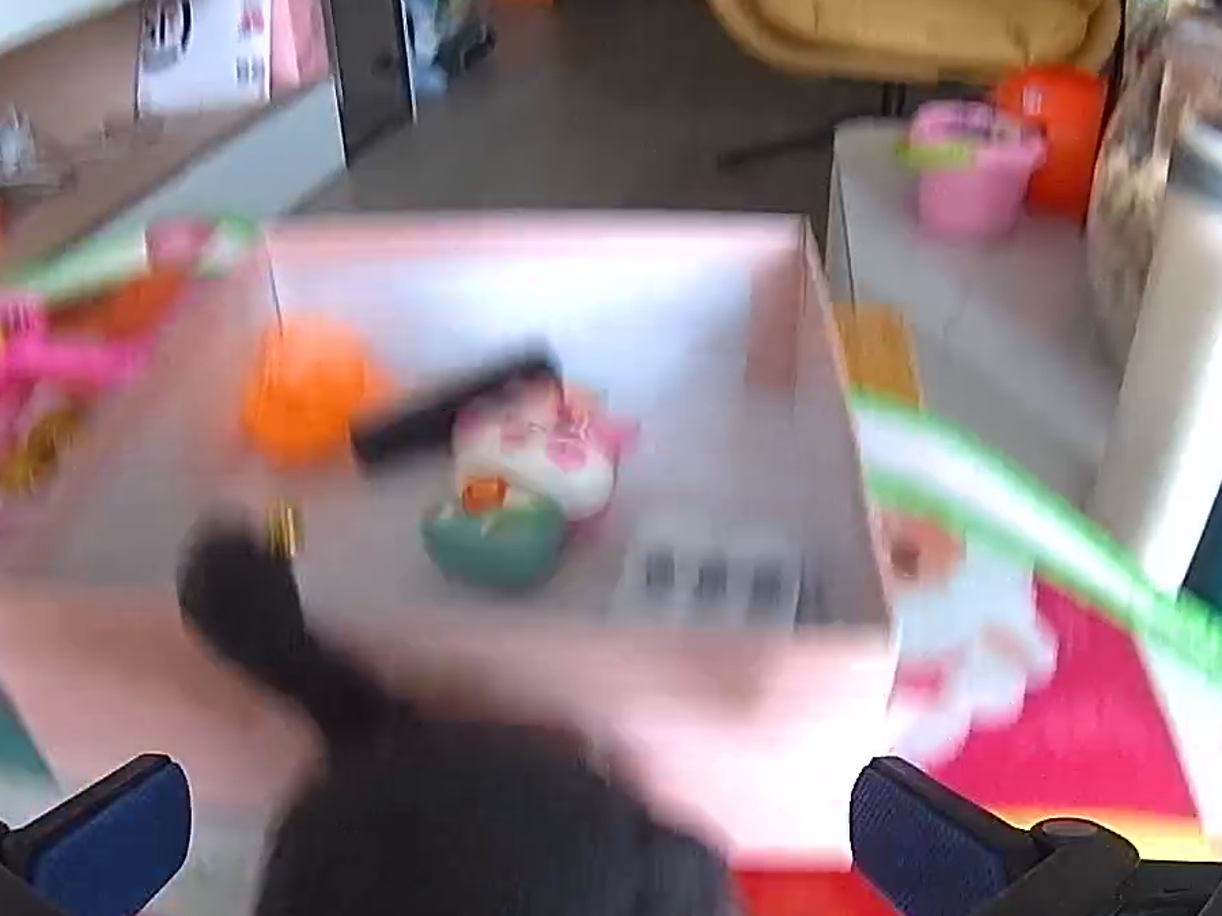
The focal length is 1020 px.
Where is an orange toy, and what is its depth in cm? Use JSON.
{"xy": [317, 375], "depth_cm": 33.9}
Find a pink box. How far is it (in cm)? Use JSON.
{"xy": [703, 326], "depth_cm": 34.2}
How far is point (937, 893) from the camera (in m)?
0.099
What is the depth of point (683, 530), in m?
0.300
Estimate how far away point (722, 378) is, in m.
0.354
